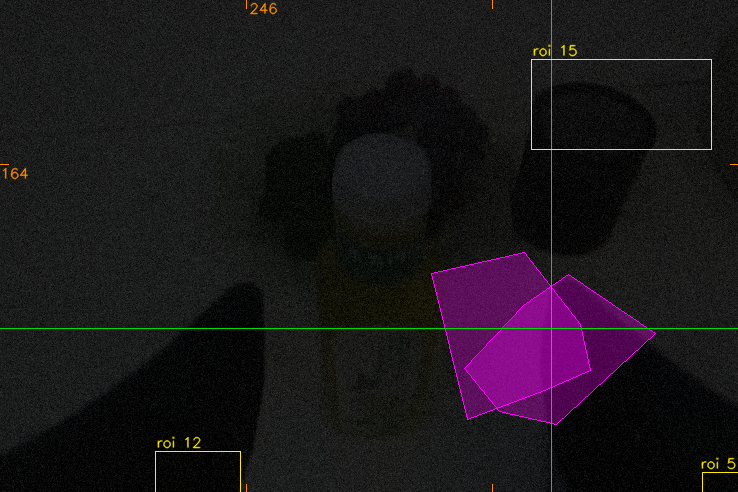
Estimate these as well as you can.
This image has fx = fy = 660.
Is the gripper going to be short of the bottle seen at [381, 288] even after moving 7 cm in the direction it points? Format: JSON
{"result": true}

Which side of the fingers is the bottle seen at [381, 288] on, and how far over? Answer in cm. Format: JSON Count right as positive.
{"right_cm": -0.8}

